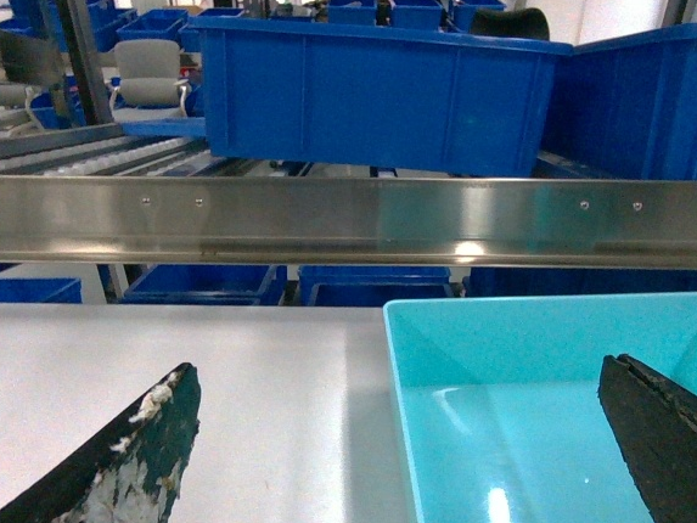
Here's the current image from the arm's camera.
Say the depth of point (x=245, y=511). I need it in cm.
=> 37.5
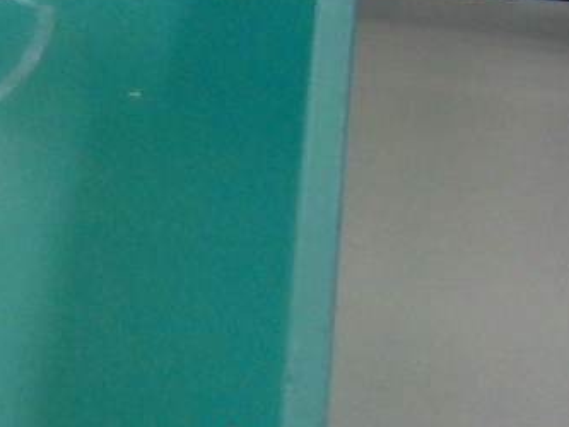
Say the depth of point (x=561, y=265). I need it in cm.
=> 33.5
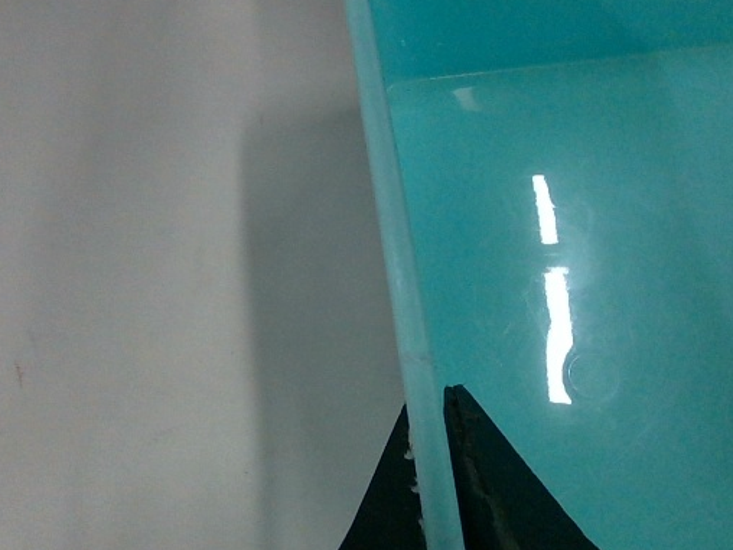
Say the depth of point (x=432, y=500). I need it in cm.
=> 7.1
